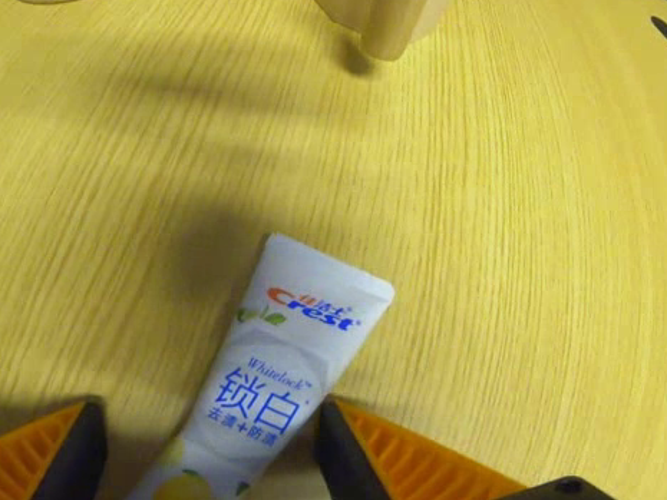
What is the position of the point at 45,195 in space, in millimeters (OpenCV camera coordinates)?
(-111, -23, 154)

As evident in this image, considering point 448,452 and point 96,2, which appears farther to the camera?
point 96,2

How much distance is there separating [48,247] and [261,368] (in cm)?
9.5

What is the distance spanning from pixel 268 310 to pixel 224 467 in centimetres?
5.6

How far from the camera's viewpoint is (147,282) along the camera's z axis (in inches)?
5.99

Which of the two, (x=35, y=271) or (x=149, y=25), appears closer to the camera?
(x=35, y=271)

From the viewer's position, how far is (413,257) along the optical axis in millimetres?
180

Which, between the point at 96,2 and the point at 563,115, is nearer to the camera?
the point at 96,2

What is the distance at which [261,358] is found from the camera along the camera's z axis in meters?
0.13

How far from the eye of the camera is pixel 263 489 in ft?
0.44

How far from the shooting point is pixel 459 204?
0.20 m

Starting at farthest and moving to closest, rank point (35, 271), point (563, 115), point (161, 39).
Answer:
point (563, 115), point (161, 39), point (35, 271)

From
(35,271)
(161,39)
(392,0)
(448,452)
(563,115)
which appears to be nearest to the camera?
(448,452)

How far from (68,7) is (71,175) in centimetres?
13.6

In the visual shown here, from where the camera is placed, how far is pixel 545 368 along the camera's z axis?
6.91 inches

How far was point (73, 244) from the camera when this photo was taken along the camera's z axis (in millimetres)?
150

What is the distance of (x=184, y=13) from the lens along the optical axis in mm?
209

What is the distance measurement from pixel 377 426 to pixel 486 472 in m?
0.04

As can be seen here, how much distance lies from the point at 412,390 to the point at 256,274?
74mm

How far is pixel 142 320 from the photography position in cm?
14.7

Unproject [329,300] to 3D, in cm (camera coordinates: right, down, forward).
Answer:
(-0.1, 1.8, 14.7)

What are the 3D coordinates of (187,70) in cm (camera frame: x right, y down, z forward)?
(-6.5, -9.5, 19.2)
